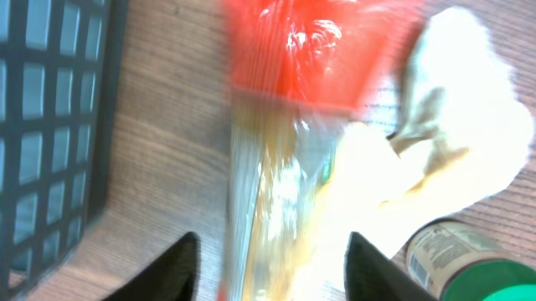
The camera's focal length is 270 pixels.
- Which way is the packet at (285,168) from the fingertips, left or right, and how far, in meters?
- 0.014 m right
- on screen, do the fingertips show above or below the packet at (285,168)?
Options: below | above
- below
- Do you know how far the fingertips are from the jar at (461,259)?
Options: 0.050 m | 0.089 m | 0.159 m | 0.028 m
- 0.159 m
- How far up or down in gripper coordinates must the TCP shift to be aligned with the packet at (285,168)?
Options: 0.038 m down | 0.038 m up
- 0.038 m down
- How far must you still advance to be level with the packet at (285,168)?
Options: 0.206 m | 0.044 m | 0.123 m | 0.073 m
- 0.123 m
